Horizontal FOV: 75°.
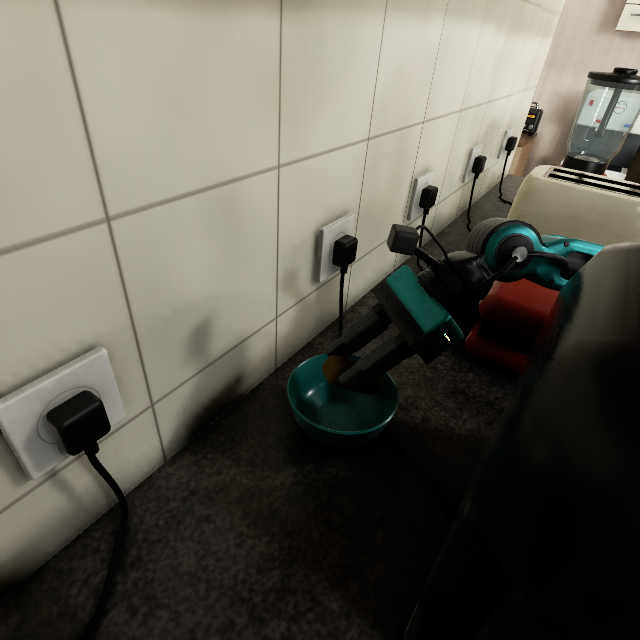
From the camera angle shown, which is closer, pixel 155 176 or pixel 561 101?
pixel 155 176

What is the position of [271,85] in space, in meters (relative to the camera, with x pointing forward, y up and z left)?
(0.390, 0.221, 0.046)

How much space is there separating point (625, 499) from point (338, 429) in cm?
36.9

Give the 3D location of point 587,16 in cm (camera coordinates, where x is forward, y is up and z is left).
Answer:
(237.2, 174.1, -153.5)

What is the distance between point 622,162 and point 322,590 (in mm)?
2936

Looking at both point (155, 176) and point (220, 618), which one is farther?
point (220, 618)

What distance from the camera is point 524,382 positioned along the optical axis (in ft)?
0.781

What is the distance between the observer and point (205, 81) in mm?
329

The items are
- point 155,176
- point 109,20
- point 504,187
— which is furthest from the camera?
point 504,187

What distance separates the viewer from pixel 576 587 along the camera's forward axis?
0.199 metres

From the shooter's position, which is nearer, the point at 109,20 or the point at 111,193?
the point at 109,20

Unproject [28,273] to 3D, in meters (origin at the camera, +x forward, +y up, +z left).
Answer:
(0.274, 0.031, 0.193)

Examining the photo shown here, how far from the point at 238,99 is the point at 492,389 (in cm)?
50.2

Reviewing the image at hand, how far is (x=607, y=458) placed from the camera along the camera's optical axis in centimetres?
17.4

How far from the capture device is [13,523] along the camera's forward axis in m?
0.339

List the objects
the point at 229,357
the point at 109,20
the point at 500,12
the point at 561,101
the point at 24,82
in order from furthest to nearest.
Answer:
1. the point at 561,101
2. the point at 500,12
3. the point at 229,357
4. the point at 109,20
5. the point at 24,82

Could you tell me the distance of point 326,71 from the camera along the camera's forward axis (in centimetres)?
44.9

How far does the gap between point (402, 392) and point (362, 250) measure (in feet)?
0.854

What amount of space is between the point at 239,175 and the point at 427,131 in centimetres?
49.0

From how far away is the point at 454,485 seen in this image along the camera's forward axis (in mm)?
474

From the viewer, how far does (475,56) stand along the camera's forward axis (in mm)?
809

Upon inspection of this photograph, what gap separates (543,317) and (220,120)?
0.471 metres

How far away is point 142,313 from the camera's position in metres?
0.366
